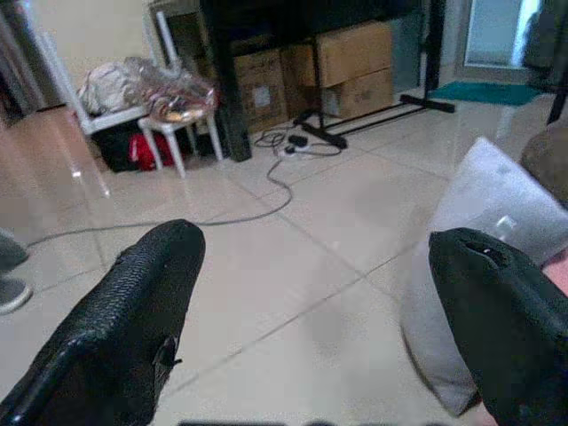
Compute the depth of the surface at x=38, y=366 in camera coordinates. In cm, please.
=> Approx. 5.6 cm.
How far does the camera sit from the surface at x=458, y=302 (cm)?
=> Approx. 8.4 cm.
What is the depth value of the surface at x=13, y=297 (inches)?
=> Approx. 40.2 in.
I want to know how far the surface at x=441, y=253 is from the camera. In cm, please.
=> Approx. 9.6 cm.
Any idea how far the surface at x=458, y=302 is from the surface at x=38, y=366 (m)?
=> Approx. 0.083 m.
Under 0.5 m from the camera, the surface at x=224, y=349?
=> No.
